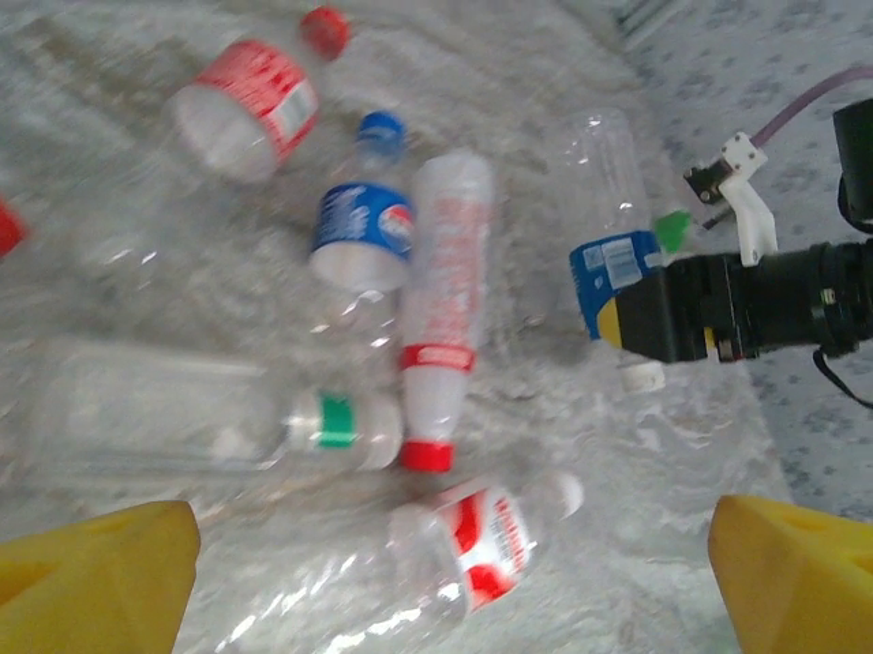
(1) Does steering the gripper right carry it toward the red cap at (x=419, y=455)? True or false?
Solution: false
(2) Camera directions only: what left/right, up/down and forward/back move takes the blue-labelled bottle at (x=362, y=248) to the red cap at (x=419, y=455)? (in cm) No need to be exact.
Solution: right: 3 centimetres, down: 12 centimetres, forward: 2 centimetres
